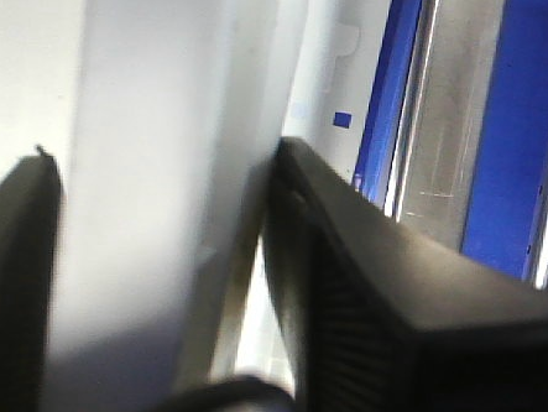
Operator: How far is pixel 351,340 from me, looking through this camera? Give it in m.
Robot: approximately 0.073 m
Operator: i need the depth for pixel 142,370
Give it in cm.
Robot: approximately 8.2 cm
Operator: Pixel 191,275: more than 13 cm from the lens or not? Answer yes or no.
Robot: no
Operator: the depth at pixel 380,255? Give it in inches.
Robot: approximately 3.1 in
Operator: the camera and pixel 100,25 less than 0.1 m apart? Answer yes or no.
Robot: yes
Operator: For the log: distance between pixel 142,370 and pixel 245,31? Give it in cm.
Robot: approximately 4.9 cm
